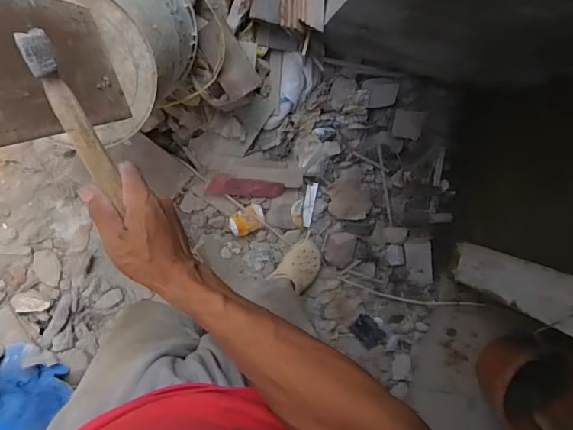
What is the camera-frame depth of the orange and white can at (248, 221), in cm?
134.2
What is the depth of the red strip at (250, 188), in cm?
133.0
